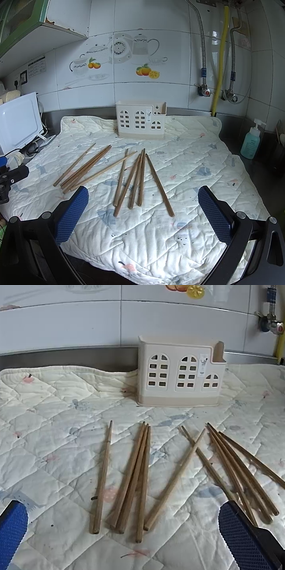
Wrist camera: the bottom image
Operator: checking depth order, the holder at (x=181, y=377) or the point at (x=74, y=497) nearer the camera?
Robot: The point at (x=74, y=497).
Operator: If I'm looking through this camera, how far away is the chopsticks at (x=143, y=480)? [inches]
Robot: 12.6 in.
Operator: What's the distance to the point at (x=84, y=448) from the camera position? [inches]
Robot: 15.0 in.
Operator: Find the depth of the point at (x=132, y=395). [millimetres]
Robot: 567 mm.
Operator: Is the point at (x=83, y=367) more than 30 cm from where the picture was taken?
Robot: Yes.
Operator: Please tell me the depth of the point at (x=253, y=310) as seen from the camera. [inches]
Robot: 21.6 in.
